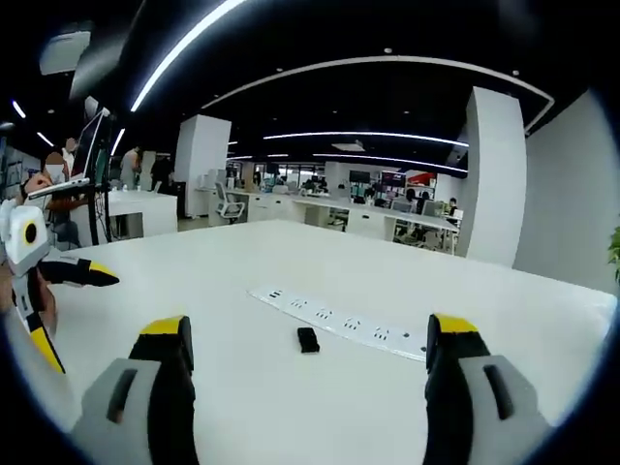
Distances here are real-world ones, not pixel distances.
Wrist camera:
**What's the distance between point [222, 172] and point [203, 252]? Roughly is fine. Answer in a sentence.**
A straight line from point [222, 172] to point [203, 252] would be 3.6 m long.

**Is point [170, 268] further away from the camera than point [257, 81]?**
no

**Between point [179, 80] and point [346, 131], what's the distance? Roughly is fine. Answer in a sentence.**
The actual distance between point [179, 80] and point [346, 131] is close to 3.6 m.

**What distance is there between point [257, 81] and point [294, 71]? Roughly is fine. Answer in a sentence.**
In the real scene, point [257, 81] and point [294, 71] are separated by 0.7 m, point to point.

**Assess if point [346, 131] is at a larger distance from the camera than point [294, 71].**
yes

**depth of point [203, 252]
Roughly is fine. Answer in a sentence.**
The estimated depth of point [203, 252] from the camera is 0.5 m.

**Depth of point [179, 80] from the viewer? Roughly is fine. Tell me briefly.**
The distance between the lens and point [179, 80] is 2.3 m.

**How far is point [222, 172] from me, looking through this camera? Roughly is fine. Tell me briefly.**
The range from the camera to point [222, 172] is 3.6 m.

